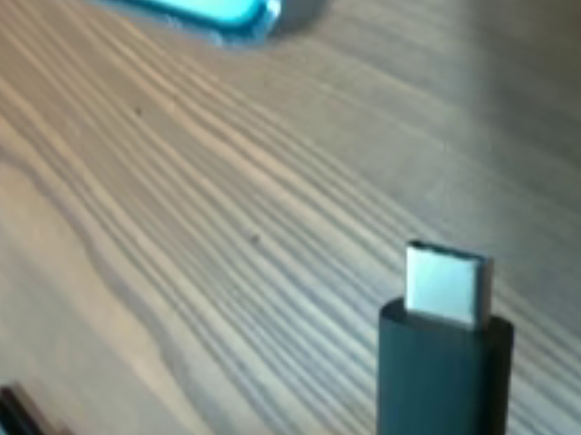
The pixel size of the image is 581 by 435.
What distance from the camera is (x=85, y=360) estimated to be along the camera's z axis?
483 mm

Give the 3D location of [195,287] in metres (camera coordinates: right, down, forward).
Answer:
(-0.040, 0.031, 0.409)

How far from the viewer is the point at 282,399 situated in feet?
1.196

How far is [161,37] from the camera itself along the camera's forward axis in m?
0.426

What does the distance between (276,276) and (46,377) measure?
0.204m

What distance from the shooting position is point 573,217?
0.262 meters

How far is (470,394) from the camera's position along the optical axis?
81mm

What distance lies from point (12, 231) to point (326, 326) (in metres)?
0.260

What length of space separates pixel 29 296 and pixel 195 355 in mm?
156

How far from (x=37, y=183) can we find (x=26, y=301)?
0.218 feet

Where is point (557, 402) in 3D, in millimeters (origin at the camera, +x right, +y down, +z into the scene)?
(81, 56, 266)

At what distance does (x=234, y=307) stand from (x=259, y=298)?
1.8cm

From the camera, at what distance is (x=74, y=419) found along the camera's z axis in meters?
0.493

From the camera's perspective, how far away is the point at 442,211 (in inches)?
11.83

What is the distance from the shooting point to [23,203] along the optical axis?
0.531 meters

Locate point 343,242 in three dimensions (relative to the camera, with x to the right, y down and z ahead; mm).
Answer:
(21, 9, 337)

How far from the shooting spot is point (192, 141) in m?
0.409

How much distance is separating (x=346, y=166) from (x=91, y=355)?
0.206m
